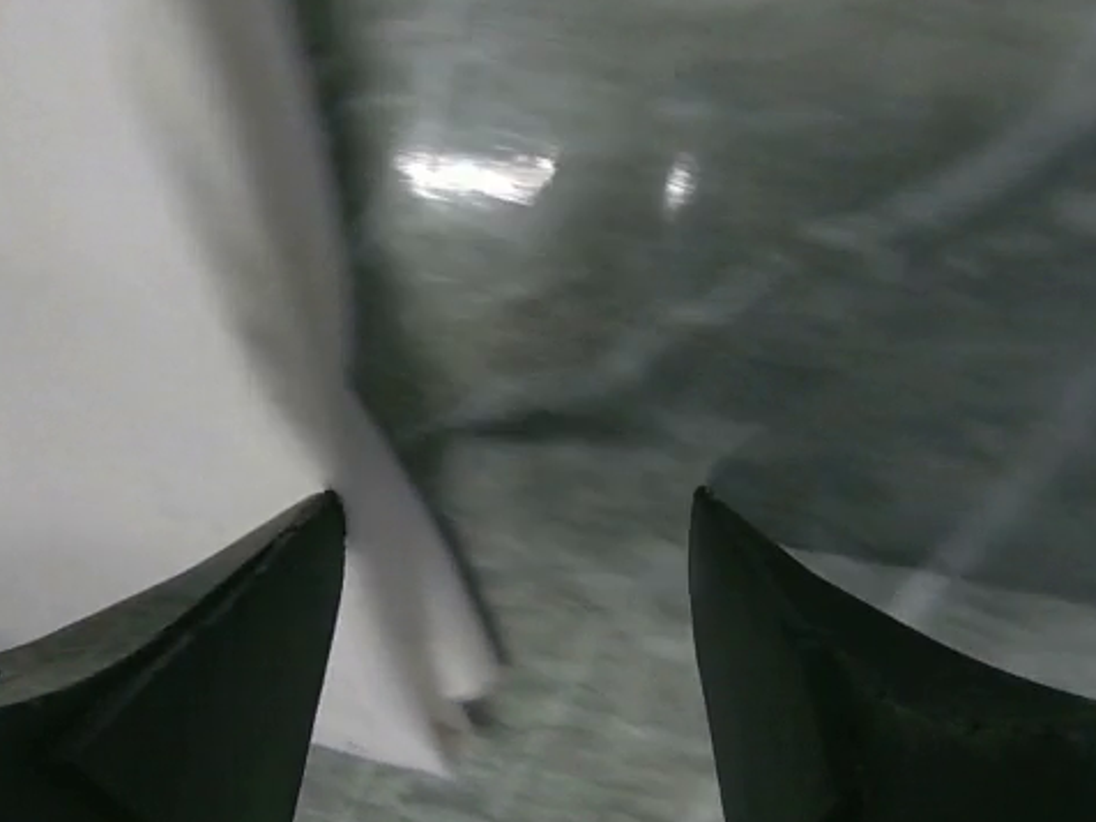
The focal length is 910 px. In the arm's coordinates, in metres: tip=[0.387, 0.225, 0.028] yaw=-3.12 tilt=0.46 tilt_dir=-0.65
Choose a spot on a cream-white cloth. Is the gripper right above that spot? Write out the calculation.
Cream-white cloth: pixel (70, 277)
Going straight down, the gripper lands at: (541, 473)
Gap right in the image ≈ -0.072 m
Gap up in the image ≈ 0.035 m
Image right, in the arm's axes = (cos(yaw), sin(yaw)) = (cos(-3.12), sin(-3.12)) = (-1.000, -0.022)
Image up, in the arm's axes = (-sin(yaw), cos(yaw)) = (0.022, -1.000)
Move = gap right × image right + gap up × image up = -0.072 × (-1.000, -0.022) + 0.035 × (0.022, -1.000) = (0.073, -0.033) m
New position = tip + move = (0.387, 0.225) + (0.073, -0.033) = (0.460, 0.192) m
Length of the move = √(0.073² + (-0.033)²) = 0.080 m
Lined up (within 0.02 m)? 0.080 ≥ 0.02, so no
